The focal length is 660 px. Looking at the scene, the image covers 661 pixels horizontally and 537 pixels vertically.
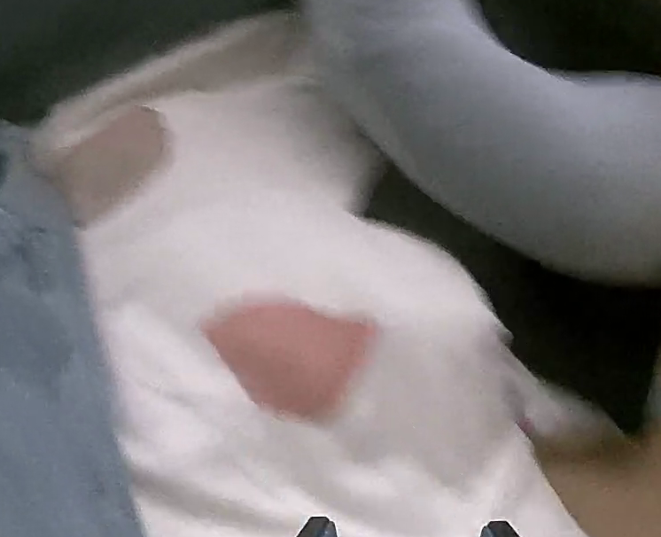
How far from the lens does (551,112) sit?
0.28 metres

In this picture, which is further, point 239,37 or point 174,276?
point 239,37

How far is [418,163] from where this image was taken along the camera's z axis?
312mm

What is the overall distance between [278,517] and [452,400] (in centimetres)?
9.5

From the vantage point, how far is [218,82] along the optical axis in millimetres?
375

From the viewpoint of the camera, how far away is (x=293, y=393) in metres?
0.28

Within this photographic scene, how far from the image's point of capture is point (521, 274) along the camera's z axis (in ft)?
1.04

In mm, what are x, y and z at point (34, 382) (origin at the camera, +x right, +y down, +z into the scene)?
(-122, 41, 244)

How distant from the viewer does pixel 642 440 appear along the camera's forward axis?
321mm

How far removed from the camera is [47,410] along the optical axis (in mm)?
240

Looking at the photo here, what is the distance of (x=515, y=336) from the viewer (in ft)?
1.01

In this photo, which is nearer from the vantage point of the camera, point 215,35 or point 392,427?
point 392,427

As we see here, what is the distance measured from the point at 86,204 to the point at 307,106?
0.13 meters

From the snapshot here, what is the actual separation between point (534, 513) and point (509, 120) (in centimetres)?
18.2

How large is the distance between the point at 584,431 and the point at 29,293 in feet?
0.92

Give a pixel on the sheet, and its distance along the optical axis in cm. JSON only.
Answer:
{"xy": [286, 239], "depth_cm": 30.5}

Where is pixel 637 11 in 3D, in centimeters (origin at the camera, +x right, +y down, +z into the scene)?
(17.9, -16.7, 35.0)

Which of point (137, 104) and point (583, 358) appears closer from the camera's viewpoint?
point (583, 358)
